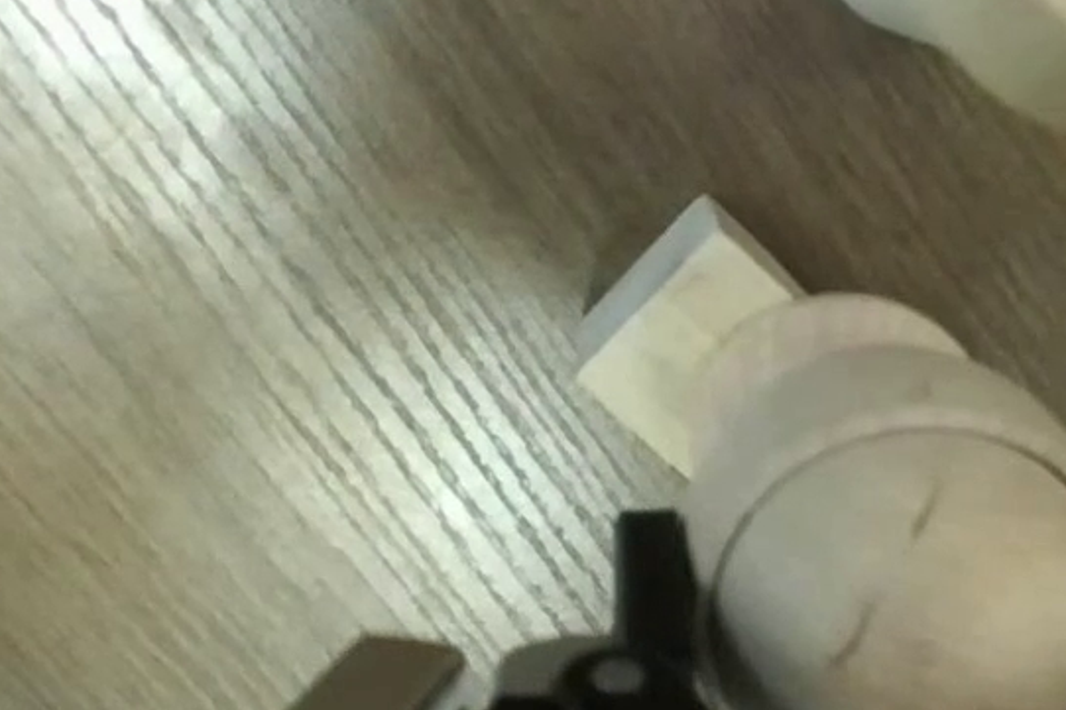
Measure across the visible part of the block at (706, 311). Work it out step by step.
True span: about 3.2 cm
Endpoints: (614, 418), (763, 247)
Span in pixels = sqrt((763 - 614)^2 + (418 - 247)^2) = 227 px
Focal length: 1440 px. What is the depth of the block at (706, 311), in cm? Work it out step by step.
Depth = focal length * true span / span in pixels = 1440 * 3.2 / 227 = 20.3 cm
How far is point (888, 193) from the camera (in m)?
0.226
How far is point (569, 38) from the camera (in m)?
0.216
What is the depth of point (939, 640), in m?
0.143
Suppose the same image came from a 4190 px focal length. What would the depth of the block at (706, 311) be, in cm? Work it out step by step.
Depth = focal length * true span / span in pixels = 4190 * 3.2 / 227 = 59.1 cm
